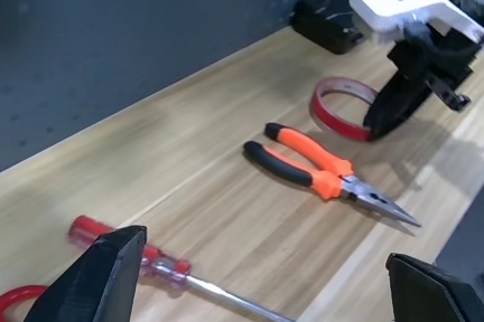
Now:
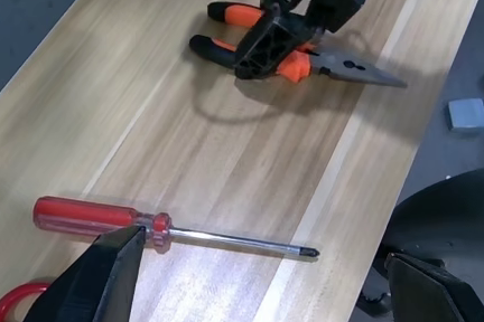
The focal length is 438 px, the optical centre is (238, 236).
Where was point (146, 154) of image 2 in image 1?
[184, 214]
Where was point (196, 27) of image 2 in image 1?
[252, 135]
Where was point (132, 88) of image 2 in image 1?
[189, 162]
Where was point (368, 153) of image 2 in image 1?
[378, 267]
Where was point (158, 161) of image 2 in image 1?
[193, 222]
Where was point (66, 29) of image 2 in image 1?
[150, 104]
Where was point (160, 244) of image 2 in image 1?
[174, 287]
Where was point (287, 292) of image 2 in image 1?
out of view
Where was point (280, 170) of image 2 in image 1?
[298, 259]
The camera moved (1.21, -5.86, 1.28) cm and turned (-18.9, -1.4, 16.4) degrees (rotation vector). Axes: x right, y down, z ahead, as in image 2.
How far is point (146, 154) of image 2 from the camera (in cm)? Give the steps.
Match in image 1: (184, 214)
Lens distortion: small
Without the rotation = (184, 214) rotated by (18.9, 1.4, -16.4) degrees = (166, 80)
Shift in y = 80 − 154 = -74 px
Pixels from centre = 80 − 236 = -156 px
Depth = (focal length × move down − pixels from centre × move ahead) ÷ shift = (438 × (-5.86) − (-156) × 1.28) ÷ (-74) = (-2566.68 − (-199.68)) ÷ (-74) = -2367 ÷ (-74) = 32.0 cm
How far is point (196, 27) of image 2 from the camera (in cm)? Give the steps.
Match in image 1: (252, 135)
Lens distortion: small
Without the rotation = (252, 135) rotated by (18.9, 1.4, -16.4) degrees = (209, -36)
Shift in y = -36 − 27 = -63 px
Pixels from centre = -36 − 236 = -272 px
Depth = (focal length × move down − pixels from centre × move ahead) ÷ shift = (438 × (-5.86) − (-272) × 1.28) ÷ (-63) = (-2566.68 − (-348.16)) ÷ (-63) = -2218.52 ÷ (-63) = 35.2 cm
